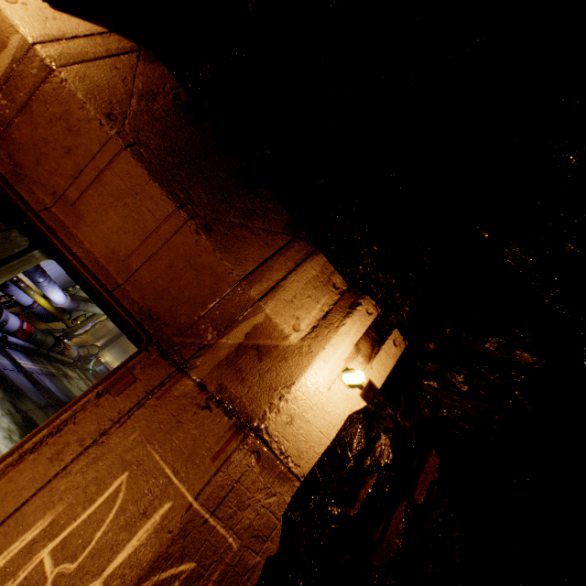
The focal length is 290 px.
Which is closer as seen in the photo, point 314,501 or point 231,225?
point 314,501

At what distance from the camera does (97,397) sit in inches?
87.5

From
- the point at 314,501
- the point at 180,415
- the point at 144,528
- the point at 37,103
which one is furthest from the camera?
the point at 37,103

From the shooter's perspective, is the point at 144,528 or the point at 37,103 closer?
the point at 144,528

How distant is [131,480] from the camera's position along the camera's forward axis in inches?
72.9

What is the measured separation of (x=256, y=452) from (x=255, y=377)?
521 mm

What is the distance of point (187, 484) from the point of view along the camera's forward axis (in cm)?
182

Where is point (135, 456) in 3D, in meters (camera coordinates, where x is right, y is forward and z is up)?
(-1.04, 1.95, -1.09)

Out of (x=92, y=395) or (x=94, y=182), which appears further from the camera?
(x=94, y=182)

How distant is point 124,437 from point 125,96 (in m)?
2.66

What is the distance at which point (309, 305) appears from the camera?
2.64m

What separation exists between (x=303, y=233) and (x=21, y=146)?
7.95 ft

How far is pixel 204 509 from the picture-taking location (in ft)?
5.77

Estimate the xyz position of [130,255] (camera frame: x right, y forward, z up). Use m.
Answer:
(-1.37, 2.46, 0.32)

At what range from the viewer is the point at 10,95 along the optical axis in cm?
230

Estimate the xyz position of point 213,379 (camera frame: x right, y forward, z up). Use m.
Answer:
(-0.62, 2.29, -0.68)

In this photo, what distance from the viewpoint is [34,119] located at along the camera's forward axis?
2318 millimetres

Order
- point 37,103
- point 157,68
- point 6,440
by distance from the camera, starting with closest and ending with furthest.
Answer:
1. point 37,103
2. point 157,68
3. point 6,440

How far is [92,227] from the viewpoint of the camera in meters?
2.45

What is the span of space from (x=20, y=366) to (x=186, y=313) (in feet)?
37.0

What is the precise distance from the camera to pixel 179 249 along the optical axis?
241 centimetres

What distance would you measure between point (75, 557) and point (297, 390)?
155 cm

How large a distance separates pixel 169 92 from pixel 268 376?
104 inches
